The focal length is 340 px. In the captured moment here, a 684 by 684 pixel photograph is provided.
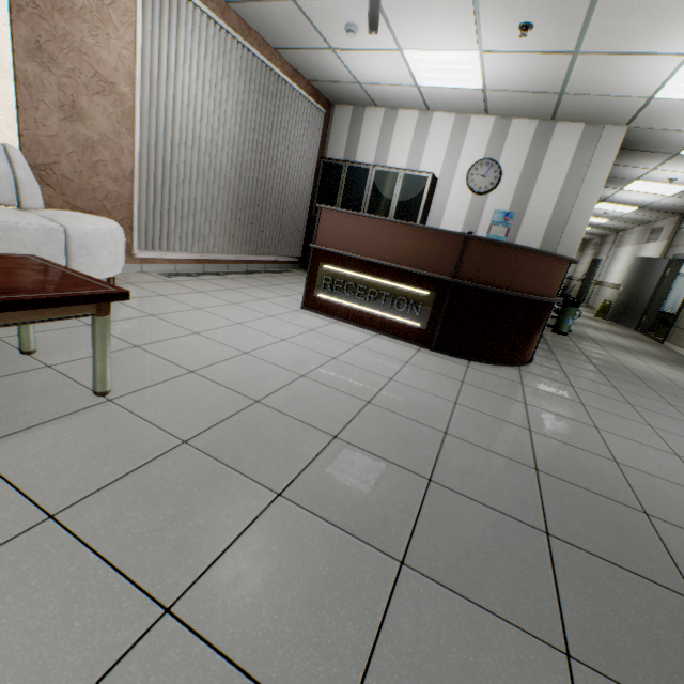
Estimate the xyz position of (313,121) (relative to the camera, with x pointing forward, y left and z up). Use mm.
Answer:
(6246, 517, 4031)

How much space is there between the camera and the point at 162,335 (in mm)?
2551

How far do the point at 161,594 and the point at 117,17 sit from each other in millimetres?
4765

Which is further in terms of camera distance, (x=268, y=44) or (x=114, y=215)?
(x=268, y=44)

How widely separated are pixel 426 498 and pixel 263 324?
7.55 feet

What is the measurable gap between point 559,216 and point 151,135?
238 inches

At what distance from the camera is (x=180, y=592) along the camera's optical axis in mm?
926

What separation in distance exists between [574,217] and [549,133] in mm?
1409

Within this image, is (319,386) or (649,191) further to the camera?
(649,191)

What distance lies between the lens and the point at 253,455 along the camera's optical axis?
1.50m

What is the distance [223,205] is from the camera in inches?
198

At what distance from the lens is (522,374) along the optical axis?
137 inches

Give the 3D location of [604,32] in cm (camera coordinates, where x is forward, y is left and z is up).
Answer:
(331, -254, 299)

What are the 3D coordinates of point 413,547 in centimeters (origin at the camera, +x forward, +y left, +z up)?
(122, -25, -73)

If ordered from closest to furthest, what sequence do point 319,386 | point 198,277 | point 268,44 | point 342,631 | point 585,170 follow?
point 342,631
point 319,386
point 198,277
point 268,44
point 585,170

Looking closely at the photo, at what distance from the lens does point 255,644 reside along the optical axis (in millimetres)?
849

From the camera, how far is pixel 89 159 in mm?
3434

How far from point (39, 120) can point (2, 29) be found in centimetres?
59

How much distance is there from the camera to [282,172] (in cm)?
595

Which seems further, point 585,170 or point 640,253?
point 640,253

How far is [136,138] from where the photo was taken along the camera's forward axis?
374 cm

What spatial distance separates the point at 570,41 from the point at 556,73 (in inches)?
26.4

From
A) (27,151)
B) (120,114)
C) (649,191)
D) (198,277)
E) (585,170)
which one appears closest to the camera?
(27,151)
